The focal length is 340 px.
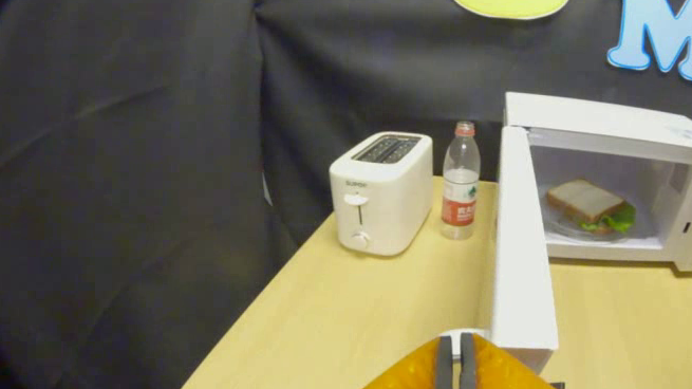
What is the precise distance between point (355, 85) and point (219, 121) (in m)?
0.359

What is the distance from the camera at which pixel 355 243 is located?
59.4cm

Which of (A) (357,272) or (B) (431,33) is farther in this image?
(B) (431,33)

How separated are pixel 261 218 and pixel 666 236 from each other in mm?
1007

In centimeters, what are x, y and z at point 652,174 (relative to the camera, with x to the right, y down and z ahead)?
(59.2, -4.3, 46.1)

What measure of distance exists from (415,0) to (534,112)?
0.452 metres

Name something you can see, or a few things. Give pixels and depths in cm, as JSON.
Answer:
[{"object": "bottle", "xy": [461, 181], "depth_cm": 56.5}, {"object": "sandwich", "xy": [585, 204], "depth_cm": 51.8}, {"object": "tabletop", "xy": [323, 329], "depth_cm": 44.7}, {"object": "toaster", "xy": [380, 191], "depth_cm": 52.4}]

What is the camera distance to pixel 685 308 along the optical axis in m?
0.303

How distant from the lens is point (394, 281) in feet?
1.724

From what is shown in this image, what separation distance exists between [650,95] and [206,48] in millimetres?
1100

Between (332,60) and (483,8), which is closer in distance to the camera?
(483,8)

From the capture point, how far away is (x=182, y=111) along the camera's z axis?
70.0cm

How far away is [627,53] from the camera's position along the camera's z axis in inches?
20.85

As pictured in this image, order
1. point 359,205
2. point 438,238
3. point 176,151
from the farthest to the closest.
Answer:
point 176,151, point 438,238, point 359,205

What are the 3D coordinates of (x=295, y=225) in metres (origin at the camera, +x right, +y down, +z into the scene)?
(-0.175, 0.117, 1.135)

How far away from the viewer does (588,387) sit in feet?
0.871

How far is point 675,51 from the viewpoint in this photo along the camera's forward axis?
0.455 meters

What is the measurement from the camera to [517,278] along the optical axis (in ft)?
0.513
